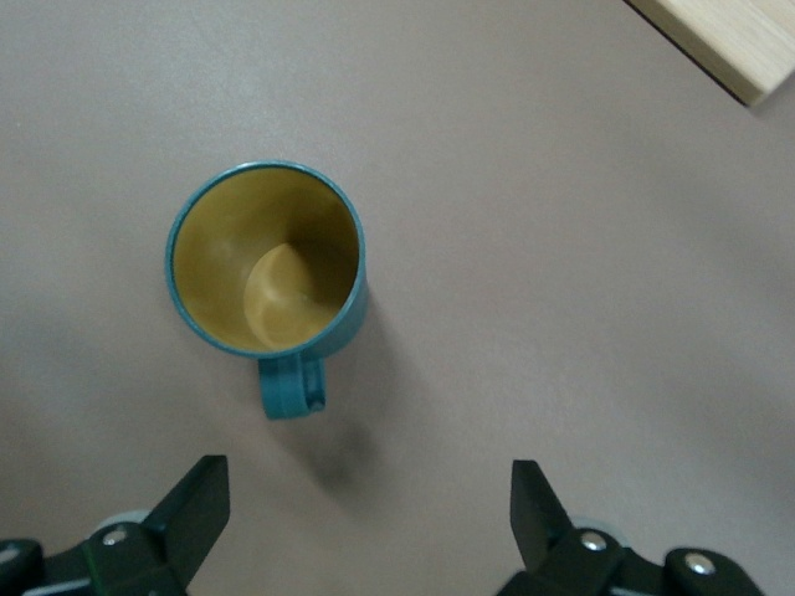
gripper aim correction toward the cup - 7.0 centimeters left, then 6.5 centimeters up
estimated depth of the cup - 28.7 centimeters
